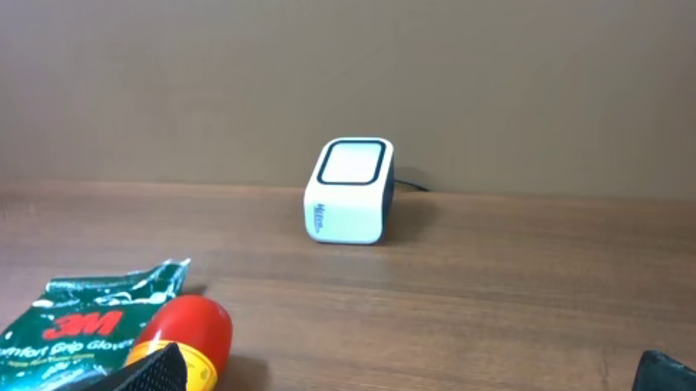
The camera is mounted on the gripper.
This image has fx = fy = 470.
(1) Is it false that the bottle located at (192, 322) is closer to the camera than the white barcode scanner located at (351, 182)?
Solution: No
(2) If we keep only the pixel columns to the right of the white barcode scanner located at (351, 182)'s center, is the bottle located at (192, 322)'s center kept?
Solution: No
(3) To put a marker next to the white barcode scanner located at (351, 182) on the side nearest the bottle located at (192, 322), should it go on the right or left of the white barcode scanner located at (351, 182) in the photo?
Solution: Left
